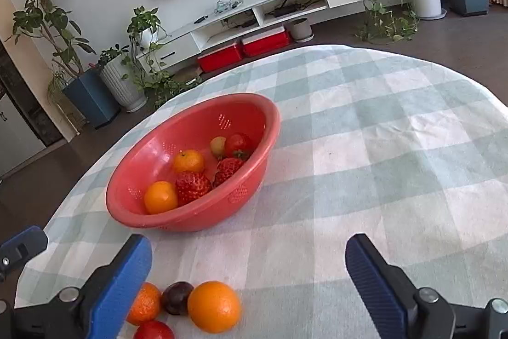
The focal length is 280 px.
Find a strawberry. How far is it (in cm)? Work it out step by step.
Location: (191, 186)
Endpoints: (176, 189), (210, 183)
Size in the image = sqrt((210 - 176)**2 + (189 - 183)**2) = 35 px
Actual size ~ 3.5 cm
Distance from the camera = focal length * actual size / size in the image = 280 * 3.5 / 35 = 28.0 cm
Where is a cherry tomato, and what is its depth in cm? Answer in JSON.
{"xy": [153, 337], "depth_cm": 16.1}
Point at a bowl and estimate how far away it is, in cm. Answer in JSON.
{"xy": [252, 115], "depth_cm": 29.7}
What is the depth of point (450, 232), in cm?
15.1
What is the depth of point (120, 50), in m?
2.090
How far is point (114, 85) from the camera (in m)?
2.132
